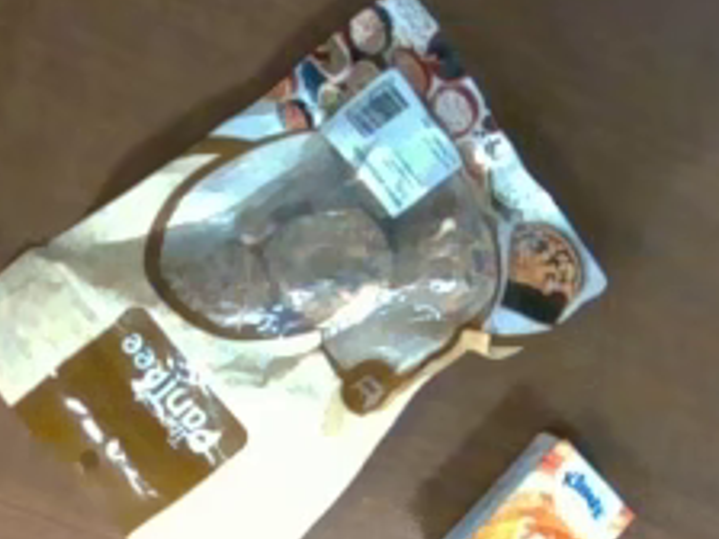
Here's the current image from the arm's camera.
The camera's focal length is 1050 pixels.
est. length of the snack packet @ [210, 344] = 222 millimetres
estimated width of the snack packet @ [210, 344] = 138 millimetres
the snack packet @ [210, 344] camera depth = 408 millimetres
